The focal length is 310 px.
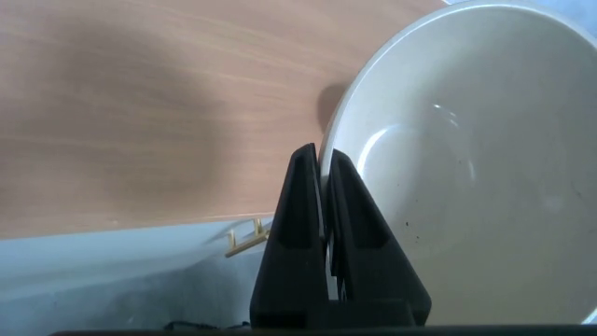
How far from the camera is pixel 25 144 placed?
0.180 m

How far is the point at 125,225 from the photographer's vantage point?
0.634 ft

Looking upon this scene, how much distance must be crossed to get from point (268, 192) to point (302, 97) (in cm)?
13.2

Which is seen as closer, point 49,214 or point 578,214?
point 578,214

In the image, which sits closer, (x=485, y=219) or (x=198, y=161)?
(x=485, y=219)

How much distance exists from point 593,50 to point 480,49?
0.128 feet

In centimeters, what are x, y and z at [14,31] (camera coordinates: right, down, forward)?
(-19.3, -9.6, 20.4)

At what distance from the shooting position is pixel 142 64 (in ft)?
0.809

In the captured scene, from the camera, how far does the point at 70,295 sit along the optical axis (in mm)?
759

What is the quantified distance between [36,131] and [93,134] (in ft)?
0.098

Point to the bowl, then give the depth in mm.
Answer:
(476, 168), 160 mm

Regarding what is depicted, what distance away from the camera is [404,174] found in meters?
0.160

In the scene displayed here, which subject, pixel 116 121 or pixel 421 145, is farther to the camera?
pixel 116 121

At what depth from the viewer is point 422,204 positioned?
0.162 meters

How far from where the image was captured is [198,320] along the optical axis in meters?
0.901

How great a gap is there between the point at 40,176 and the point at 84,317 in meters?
0.786

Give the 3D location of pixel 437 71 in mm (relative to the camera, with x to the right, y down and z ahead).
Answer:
(65, -47, 141)

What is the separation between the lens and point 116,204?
0.194 m
